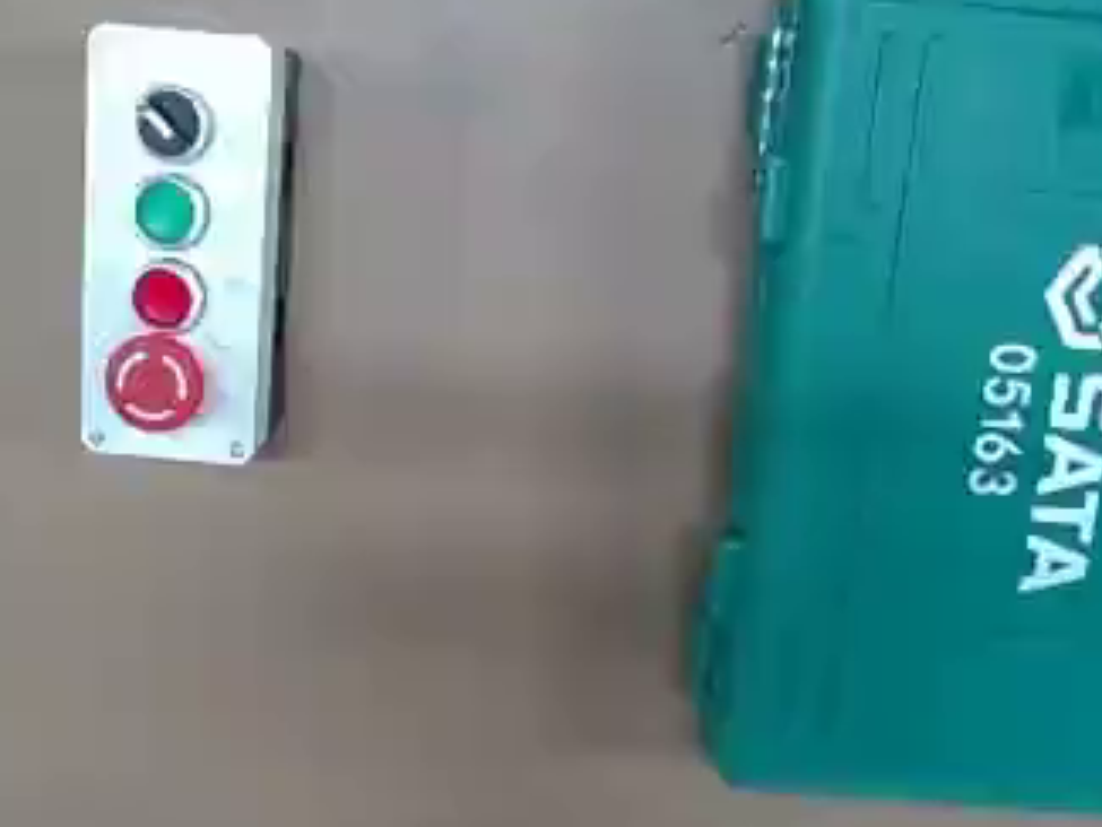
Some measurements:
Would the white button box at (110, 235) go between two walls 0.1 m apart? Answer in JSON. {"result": true}
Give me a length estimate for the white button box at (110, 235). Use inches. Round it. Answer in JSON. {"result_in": 7}
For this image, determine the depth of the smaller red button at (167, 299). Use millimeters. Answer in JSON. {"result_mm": 514}
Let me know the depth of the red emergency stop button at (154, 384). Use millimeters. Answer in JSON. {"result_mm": 519}
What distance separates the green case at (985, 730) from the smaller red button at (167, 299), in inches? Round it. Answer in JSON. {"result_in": 15}
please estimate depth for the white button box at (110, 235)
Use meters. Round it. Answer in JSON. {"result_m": 0.52}
